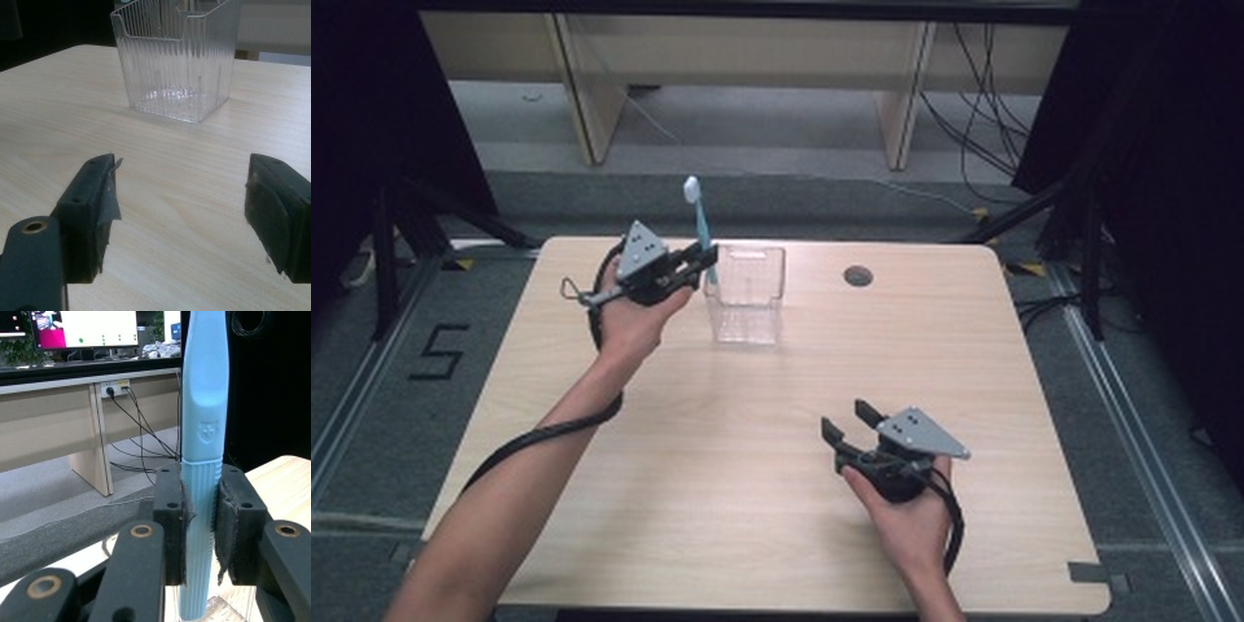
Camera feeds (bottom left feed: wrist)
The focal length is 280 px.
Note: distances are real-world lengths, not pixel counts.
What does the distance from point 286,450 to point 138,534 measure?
47.17 inches

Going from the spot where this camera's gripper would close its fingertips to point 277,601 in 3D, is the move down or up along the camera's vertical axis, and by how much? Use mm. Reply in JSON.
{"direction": "down", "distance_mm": 26}

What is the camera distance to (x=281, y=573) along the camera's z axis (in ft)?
0.192

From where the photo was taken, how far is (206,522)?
96 millimetres

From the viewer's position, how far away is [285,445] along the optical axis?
44.40 inches

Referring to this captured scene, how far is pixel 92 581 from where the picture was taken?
2.65 inches

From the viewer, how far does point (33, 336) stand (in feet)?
5.321

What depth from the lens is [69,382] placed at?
4.576ft

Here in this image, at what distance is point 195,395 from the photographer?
0.257ft

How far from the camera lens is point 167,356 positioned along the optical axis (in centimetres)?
116.9

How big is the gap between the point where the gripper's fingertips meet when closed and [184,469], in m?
0.023

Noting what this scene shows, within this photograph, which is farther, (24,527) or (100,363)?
(24,527)

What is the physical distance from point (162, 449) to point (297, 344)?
1.050 metres

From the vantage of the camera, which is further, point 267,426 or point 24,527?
point 24,527

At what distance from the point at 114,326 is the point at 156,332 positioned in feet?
2.076

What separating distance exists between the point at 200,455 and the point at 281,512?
1.149 ft

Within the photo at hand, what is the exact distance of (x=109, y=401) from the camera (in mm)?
1539

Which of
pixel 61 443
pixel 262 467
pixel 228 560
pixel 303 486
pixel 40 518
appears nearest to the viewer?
pixel 228 560

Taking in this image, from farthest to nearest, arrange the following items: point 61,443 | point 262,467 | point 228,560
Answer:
1. point 61,443
2. point 262,467
3. point 228,560

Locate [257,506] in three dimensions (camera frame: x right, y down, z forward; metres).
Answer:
(0.028, 0.011, 0.076)

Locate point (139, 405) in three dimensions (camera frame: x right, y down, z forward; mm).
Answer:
(-92, -362, 1667)

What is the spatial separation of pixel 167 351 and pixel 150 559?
1.959 m

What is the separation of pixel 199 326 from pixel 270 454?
4.077 feet

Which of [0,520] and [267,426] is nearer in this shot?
[267,426]

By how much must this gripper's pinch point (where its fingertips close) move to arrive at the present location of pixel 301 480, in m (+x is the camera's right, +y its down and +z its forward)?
(0.235, 0.016, 0.358)

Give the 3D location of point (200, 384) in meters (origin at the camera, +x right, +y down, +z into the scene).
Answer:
(0.012, -0.023, 0.077)

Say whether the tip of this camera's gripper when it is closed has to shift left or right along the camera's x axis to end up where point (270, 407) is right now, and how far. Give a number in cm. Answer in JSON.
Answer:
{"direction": "right", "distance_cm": 46.5}
